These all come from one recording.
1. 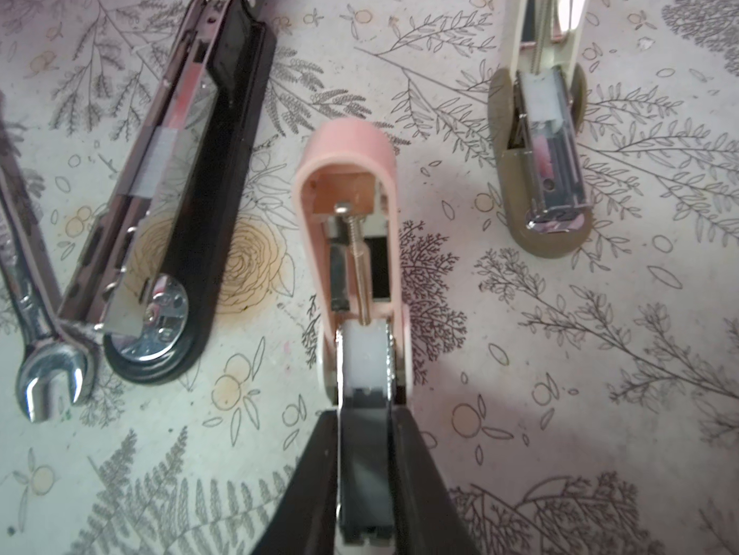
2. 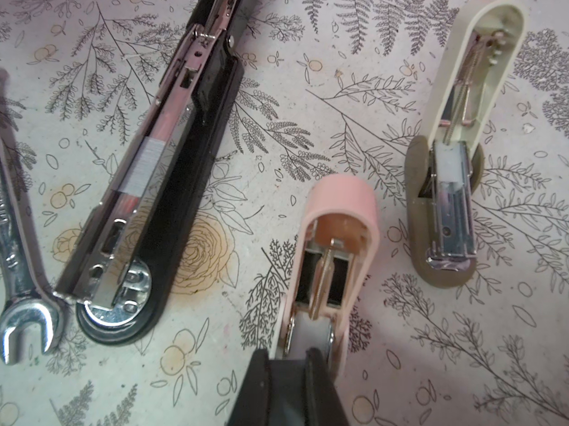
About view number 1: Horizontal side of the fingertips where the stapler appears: right
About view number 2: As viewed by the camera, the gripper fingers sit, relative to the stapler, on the left.
